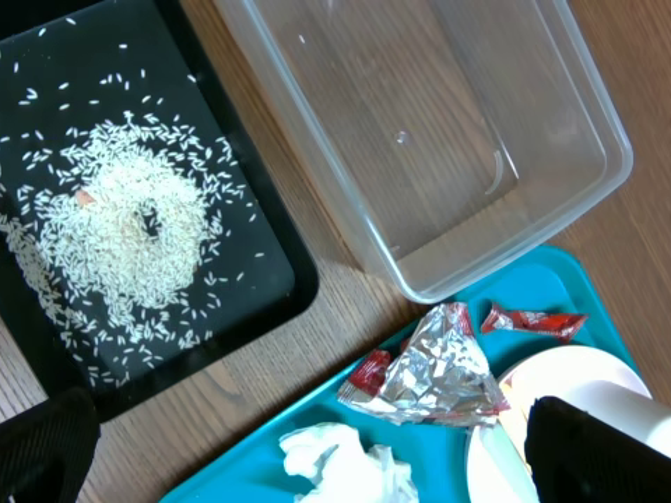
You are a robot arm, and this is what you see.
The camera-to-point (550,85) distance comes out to 326 mm.
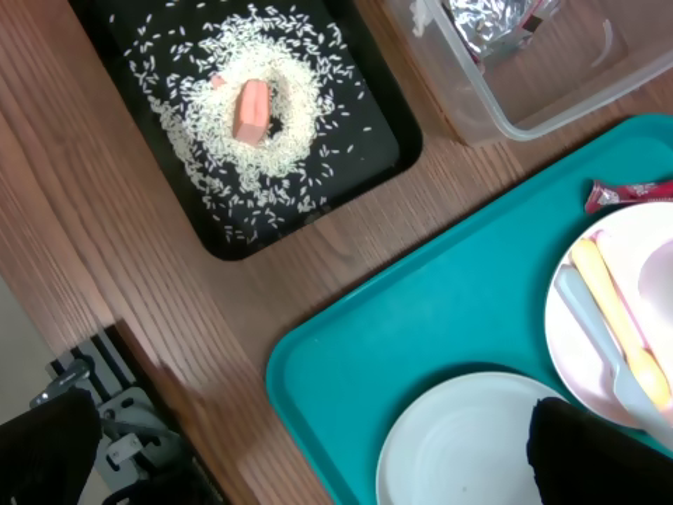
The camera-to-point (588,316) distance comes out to 384 mm.
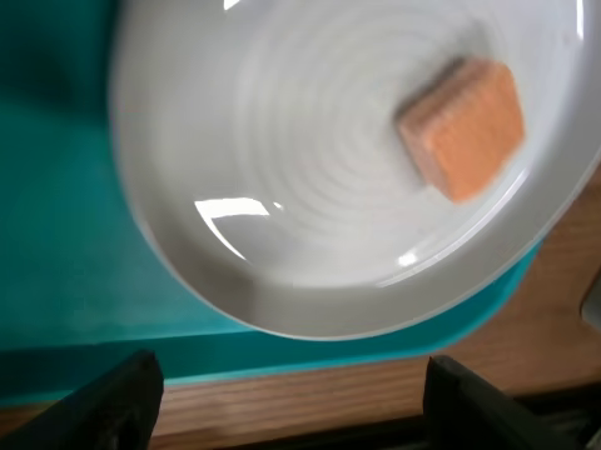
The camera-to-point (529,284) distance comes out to 246 mm.
